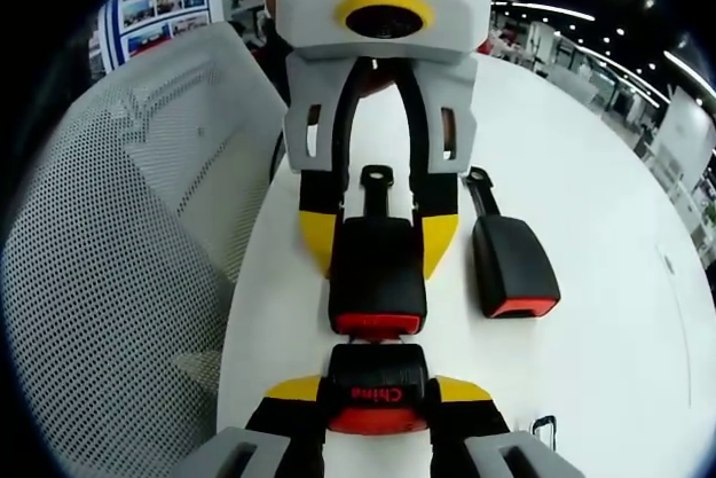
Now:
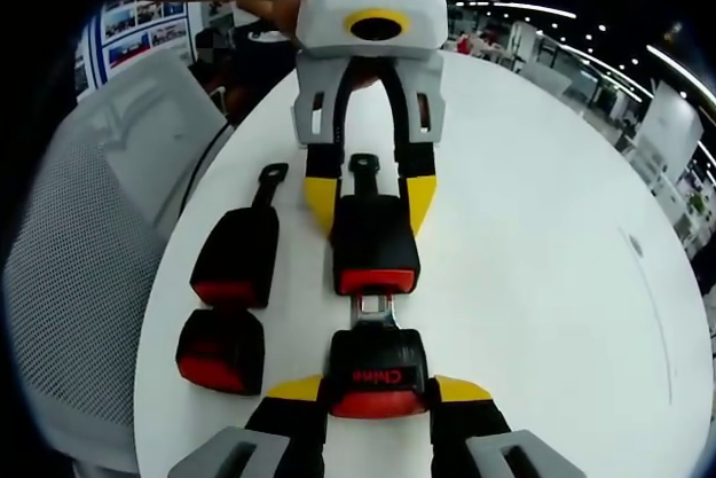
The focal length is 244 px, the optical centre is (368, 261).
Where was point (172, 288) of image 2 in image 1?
[268, 310]
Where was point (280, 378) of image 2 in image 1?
hidden
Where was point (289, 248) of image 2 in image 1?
hidden
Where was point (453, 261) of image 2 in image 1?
hidden
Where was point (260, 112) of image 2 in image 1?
hidden
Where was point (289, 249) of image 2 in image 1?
hidden
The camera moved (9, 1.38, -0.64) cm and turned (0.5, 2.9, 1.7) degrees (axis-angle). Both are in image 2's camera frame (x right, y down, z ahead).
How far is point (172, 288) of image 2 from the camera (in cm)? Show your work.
In image 1: (268, 310)
Lens distortion: too large to triangulate
Depth by eye ≈ 15.4 cm
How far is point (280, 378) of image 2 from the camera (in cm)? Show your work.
In image 1: hidden, so can't triangulate
Depth by eye ≈ 12.9 cm
